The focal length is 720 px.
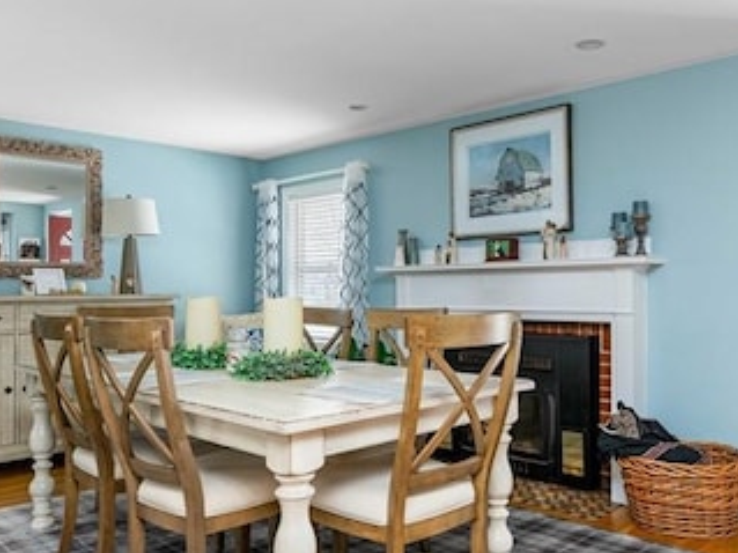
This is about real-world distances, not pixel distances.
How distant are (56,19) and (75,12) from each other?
0.13m

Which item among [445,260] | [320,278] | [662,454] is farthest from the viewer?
[320,278]

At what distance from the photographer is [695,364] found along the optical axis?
335 cm

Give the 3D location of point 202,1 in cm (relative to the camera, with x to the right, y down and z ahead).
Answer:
(-62, -104, 282)

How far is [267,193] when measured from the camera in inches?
225

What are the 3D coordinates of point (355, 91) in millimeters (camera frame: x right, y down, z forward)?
(-65, -1024, 4036)

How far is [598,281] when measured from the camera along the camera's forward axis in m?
3.59

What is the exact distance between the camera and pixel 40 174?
490 cm

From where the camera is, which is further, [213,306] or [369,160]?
[369,160]

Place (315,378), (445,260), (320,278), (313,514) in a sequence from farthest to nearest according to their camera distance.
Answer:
1. (320,278)
2. (445,260)
3. (315,378)
4. (313,514)

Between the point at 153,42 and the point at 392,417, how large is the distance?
2148 mm

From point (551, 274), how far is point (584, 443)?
904mm

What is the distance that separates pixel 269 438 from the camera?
1901 mm

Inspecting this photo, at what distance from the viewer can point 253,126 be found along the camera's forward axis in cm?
487

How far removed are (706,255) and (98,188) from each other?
12.9 feet

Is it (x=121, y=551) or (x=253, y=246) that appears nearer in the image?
(x=121, y=551)

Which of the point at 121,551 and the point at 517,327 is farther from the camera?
the point at 121,551

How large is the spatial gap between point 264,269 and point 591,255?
2.77m

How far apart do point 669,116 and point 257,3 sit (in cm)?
205

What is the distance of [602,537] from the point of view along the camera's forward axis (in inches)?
116

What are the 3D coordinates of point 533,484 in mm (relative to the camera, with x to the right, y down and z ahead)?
(902, 1136, 3836)

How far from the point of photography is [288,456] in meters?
1.83

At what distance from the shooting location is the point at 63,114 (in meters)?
4.65
